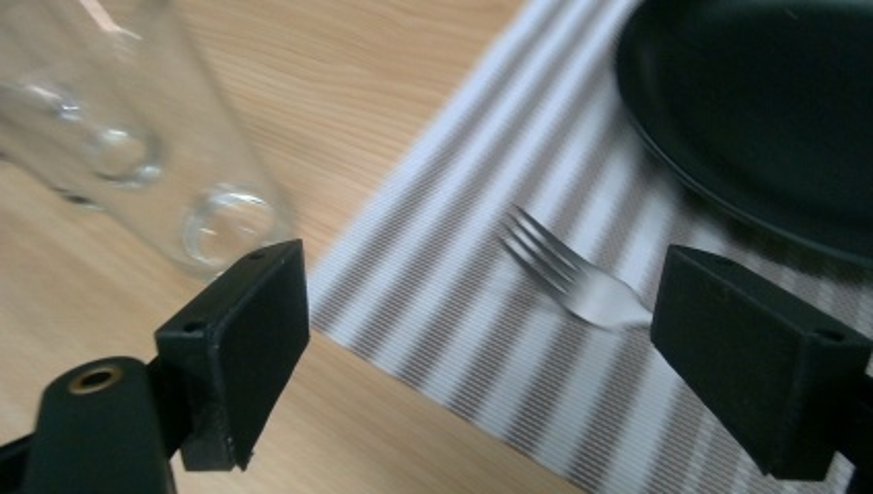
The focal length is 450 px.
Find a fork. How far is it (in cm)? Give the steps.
Position in the image: (591, 293)
Endpoints: (505, 232), (637, 327)
Span in the image = sqrt((637 - 505)^2 + (327 - 232)^2) = 163 px
Actual span ≈ 6.8 cm
Distance = focal length * actual span / span in the image = 450 * 6.8 / 163 = 18.8 cm
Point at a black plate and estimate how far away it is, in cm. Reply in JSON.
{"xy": [744, 73], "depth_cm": 23.8}
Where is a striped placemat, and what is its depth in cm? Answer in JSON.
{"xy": [429, 303], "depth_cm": 19.0}
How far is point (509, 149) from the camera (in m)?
0.234
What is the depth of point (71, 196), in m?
0.250
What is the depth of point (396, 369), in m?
0.176
